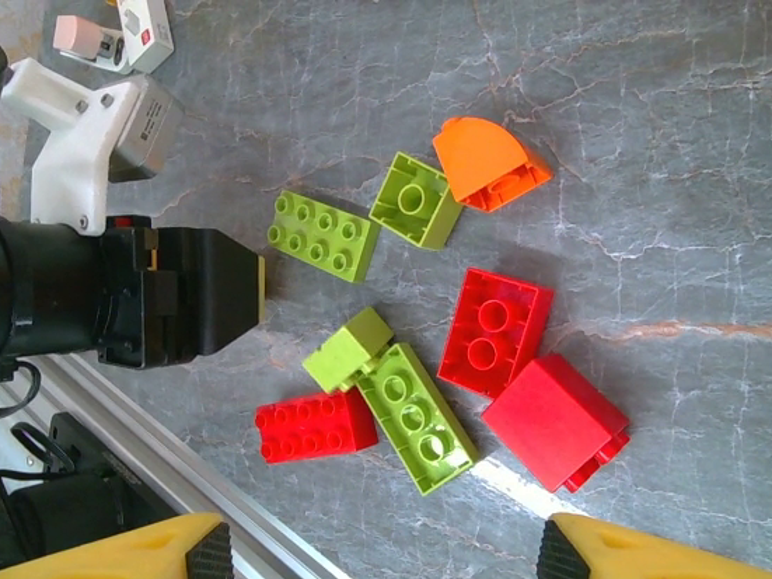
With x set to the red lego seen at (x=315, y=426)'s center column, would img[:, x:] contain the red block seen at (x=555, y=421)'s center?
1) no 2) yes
2)
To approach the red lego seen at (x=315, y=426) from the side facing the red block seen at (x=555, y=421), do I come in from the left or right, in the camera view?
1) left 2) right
2)
